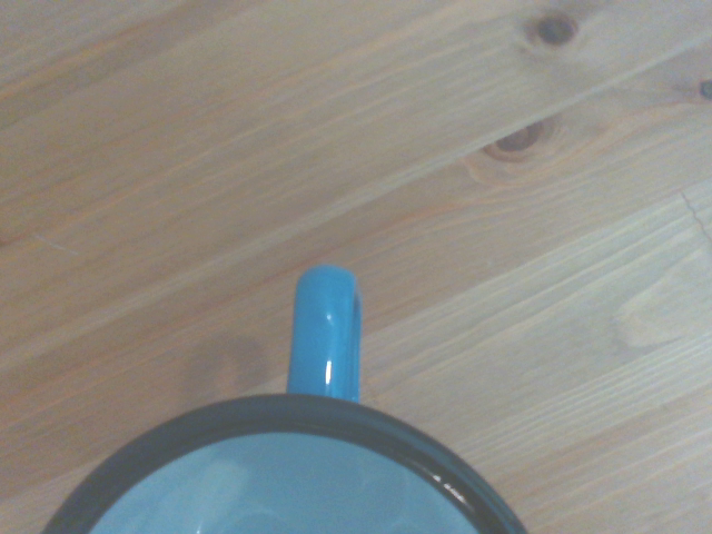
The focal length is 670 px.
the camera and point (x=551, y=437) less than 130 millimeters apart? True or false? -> False
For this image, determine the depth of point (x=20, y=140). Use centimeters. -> 27.9
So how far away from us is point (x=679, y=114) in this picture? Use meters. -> 0.254
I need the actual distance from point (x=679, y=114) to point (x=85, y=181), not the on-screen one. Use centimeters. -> 23.2
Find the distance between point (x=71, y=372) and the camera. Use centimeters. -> 26.0
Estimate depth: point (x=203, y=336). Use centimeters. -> 25.8
